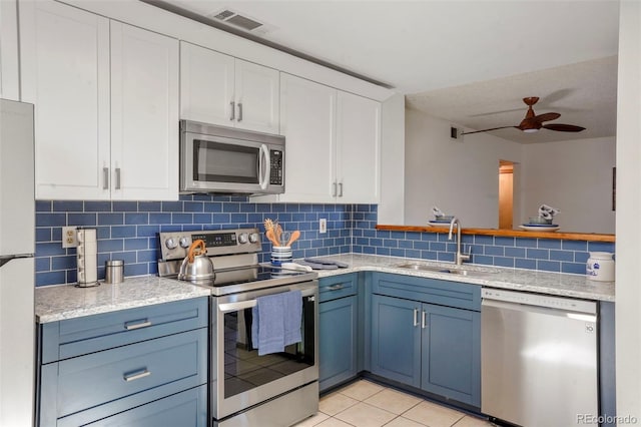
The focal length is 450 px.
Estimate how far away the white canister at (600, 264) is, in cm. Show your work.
Edges: (600, 251), (600, 281)
Real size ≈ 17.0 cm
Apparent size = 281 - 251 = 30 px
Distance from the camera = focal length * real size / apparent size = 450 * 17.0 / 30 = 255.0 cm
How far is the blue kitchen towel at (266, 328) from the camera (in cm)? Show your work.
Edges: (267, 295), (267, 354)
Real size ≈ 31.9 cm
Apparent size = 354 - 295 = 59 px
Distance from the camera = focal length * real size / apparent size = 450 * 31.9 / 59 = 243.3 cm
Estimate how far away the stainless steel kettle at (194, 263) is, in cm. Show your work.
Edges: (196, 239), (196, 283)
Real size ≈ 24.2 cm
Apparent size = 283 - 239 = 44 px
Distance from the camera = focal length * real size / apparent size = 450 * 24.2 / 44 = 247.5 cm
